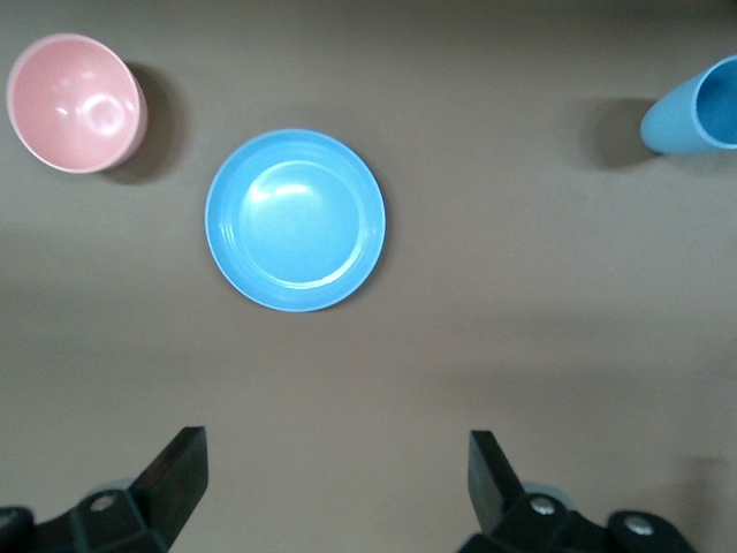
The camera is separated from the spot at pixel (686, 120) by 40.4 centimetres.
Measured from the camera, the spot at pixel (524, 535) is 9.4 centimetres away.
The spot at pixel (321, 519) is at a depth of 55.7 centimetres.
The picture puts the spot at pixel (600, 164) at a depth of 49.3 centimetres.
From the spot at pixel (502, 431) to the spot at pixel (524, 535) it is 47.5 centimetres.
The depth of the spot at pixel (513, 446) is 53.6 centimetres.
